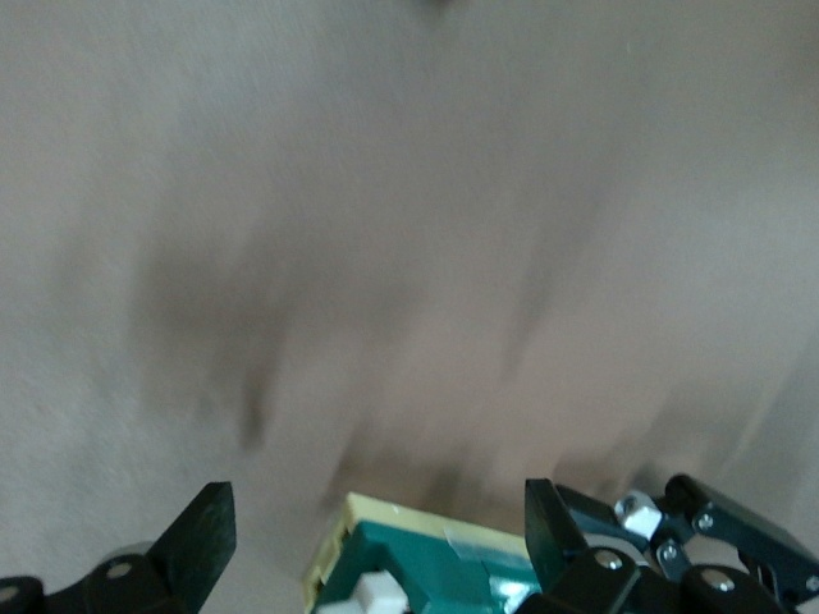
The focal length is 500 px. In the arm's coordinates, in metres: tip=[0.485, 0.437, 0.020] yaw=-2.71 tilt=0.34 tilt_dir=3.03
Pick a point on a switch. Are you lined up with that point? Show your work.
Switch: at (422, 569)
Spot straight below the gripper: (365, 452)
Offset right in the picture ≈ 0.011 m
Offset up in the picture ≈ -0.026 m
Picture right, in the arm's axes = (cos(yaw), sin(yaw)) = (cos(-2.71), sin(-2.71)) = (-0.908, -0.418)
Picture up, in the arm's axes = (-sin(yaw), cos(yaw)) = (0.418, -0.908)
Move = offset right × picture right + offset up × picture up = 0.011 × (-0.908, -0.418) + (-0.026) × (0.418, -0.908) = (-0.021, 0.019) m
Target = tip + move = (0.485, 0.437) + (-0.021, 0.019) = (0.464, 0.456) m
Length of the move = √((-0.021)² + 0.019²) = 0.028 m
Lined up (within 0.02 m)? 0.028 ≥ 0.02, so no
